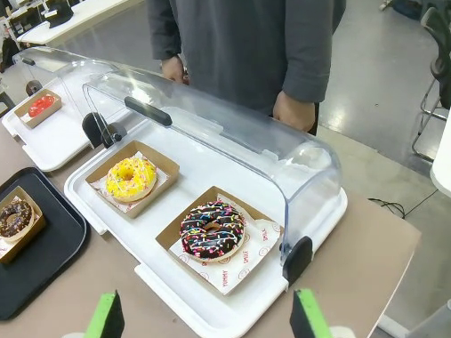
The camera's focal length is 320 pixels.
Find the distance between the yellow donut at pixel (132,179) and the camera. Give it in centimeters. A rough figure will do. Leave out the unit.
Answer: 57
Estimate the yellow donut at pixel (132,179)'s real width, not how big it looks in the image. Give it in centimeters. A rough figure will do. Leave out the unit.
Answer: 9
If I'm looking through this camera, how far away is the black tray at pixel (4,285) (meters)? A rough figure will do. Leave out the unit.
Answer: 0.51
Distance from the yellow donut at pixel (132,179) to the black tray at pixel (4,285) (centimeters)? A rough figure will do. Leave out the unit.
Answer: 32
